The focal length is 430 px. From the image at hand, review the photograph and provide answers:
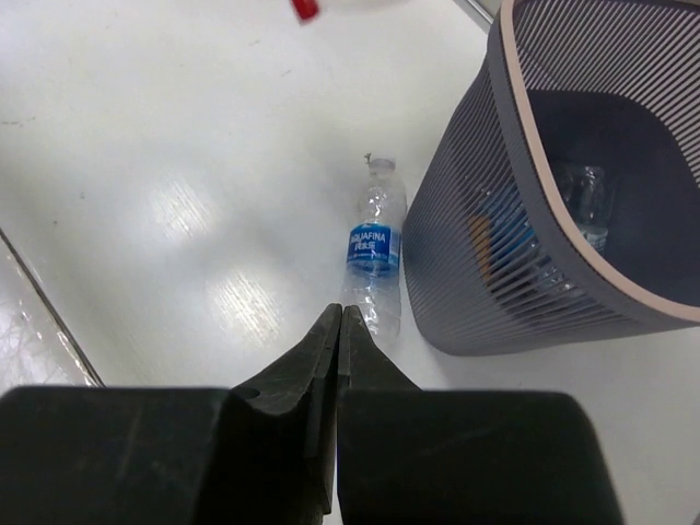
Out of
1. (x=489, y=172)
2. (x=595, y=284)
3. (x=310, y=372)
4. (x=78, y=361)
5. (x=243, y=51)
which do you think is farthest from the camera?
(x=243, y=51)

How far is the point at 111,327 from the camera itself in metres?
0.433

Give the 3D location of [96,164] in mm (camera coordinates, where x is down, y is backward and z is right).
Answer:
(-109, -487, -301)

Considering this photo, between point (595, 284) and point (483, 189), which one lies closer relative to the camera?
point (595, 284)

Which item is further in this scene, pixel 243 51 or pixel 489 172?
pixel 243 51

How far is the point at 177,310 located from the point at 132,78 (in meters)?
0.307

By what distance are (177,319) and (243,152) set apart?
21.5cm

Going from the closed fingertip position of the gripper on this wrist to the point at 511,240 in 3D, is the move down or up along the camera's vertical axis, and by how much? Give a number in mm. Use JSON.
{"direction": "up", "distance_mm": 31}

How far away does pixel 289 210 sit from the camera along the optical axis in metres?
0.510

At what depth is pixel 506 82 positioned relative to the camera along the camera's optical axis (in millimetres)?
230

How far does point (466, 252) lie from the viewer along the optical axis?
0.320 metres

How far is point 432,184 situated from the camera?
0.393 metres

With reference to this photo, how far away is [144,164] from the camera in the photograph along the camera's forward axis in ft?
1.631

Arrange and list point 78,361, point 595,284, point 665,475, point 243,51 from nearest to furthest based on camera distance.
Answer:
1. point 595,284
2. point 78,361
3. point 665,475
4. point 243,51

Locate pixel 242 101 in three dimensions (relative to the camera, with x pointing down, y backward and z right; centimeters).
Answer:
(-20.3, -54.9, -15.1)

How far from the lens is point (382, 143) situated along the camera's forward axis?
0.565 metres

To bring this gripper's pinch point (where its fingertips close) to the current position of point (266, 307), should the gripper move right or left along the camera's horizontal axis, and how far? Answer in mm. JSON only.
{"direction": "left", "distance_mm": 96}

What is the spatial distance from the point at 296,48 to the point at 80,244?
37.5cm

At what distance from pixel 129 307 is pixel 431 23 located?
1.913 ft

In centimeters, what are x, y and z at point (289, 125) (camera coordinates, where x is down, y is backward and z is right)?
(-17.2, -54.9, -9.0)

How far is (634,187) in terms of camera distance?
420 mm

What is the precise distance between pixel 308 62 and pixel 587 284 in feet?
1.665

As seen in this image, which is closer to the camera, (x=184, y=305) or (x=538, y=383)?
(x=184, y=305)

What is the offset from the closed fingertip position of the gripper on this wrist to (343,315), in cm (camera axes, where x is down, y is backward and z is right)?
(-0.2, 1.5, 0.1)

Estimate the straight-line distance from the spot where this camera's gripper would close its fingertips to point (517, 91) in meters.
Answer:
0.158

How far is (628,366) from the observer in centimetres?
51.7

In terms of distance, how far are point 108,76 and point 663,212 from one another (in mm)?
638
